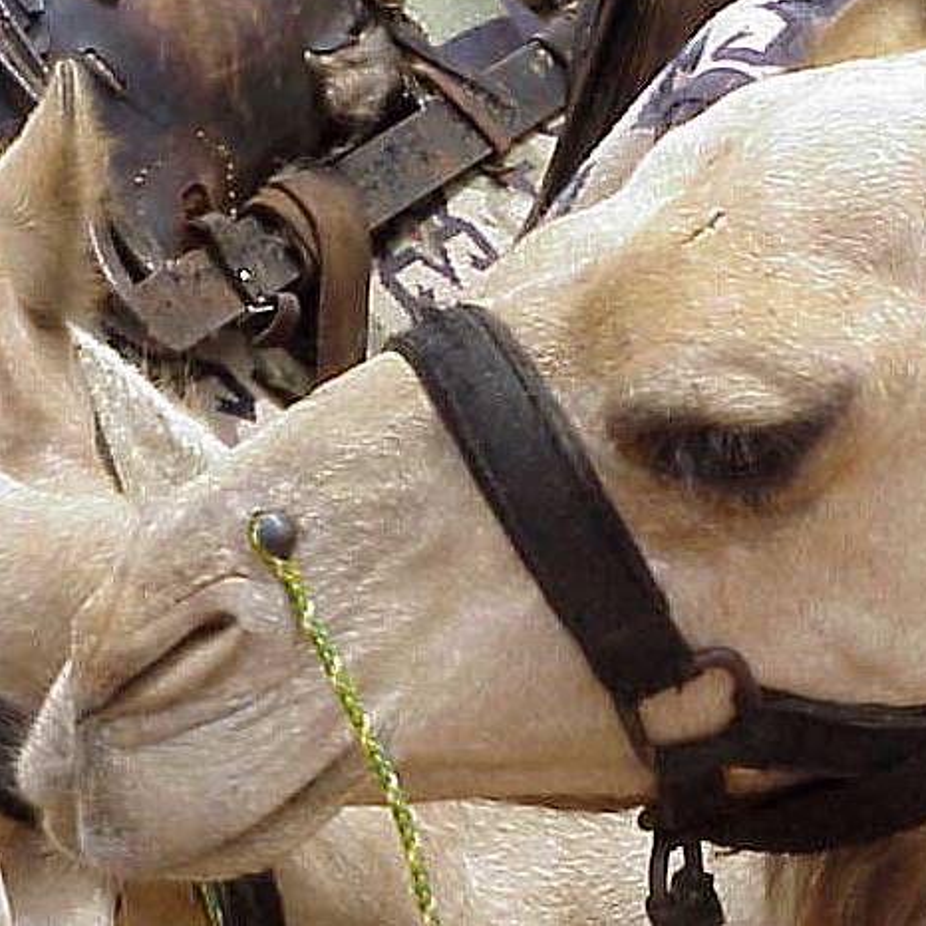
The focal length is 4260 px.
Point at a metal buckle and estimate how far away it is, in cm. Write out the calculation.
Pixel: (696, 670)
Edge pixels: (628, 740), (748, 664)
Span in pixels = sqrt((748 - 628)^2 + (740 - 664)^2) = 142 px
True span ≈ 5.5 cm
Depth = focal length * true span / span in pixels = 4260 * 5.5 / 142 = 165.0 cm
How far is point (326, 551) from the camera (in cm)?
161.5
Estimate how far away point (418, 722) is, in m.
1.639
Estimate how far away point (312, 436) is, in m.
1.632
